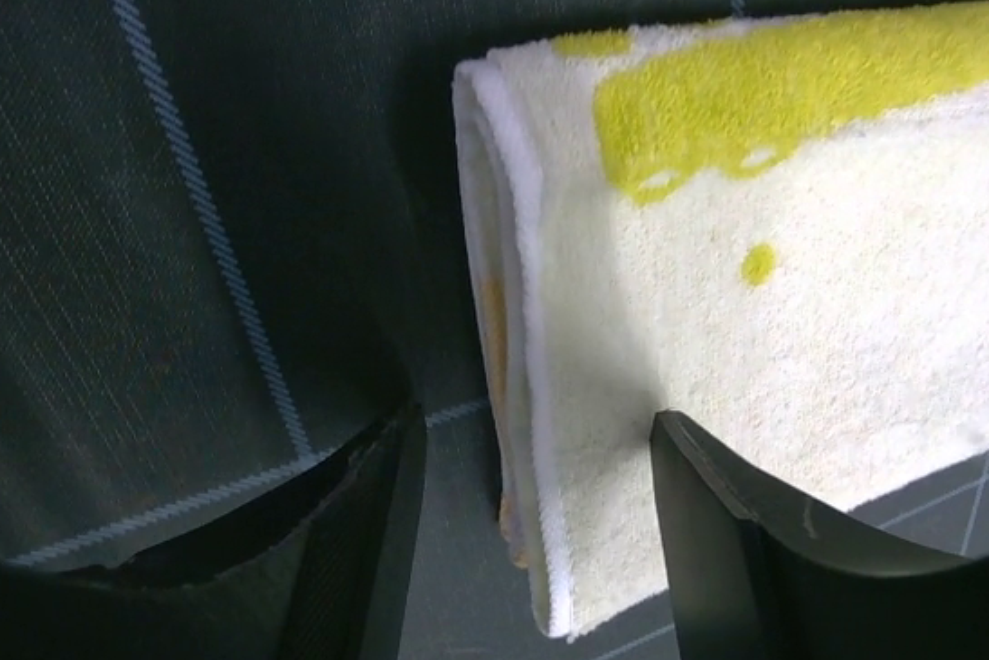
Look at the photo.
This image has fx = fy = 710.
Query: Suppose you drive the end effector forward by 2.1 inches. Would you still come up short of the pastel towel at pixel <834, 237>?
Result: No
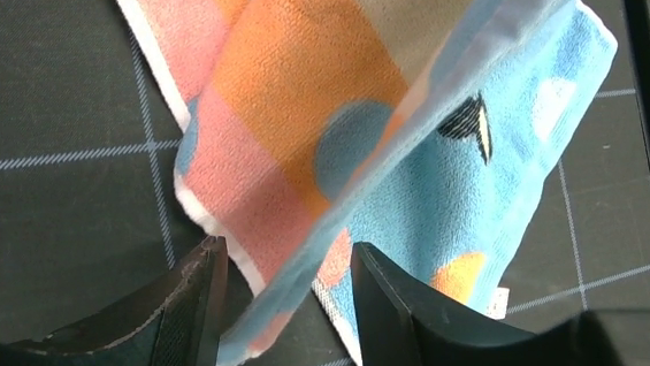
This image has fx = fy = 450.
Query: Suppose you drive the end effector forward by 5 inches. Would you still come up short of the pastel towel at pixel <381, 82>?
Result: No
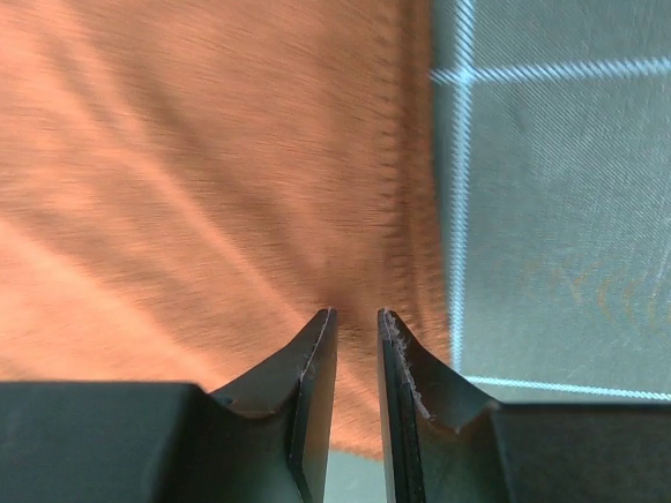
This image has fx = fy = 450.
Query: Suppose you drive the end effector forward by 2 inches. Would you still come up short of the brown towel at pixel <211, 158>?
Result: No
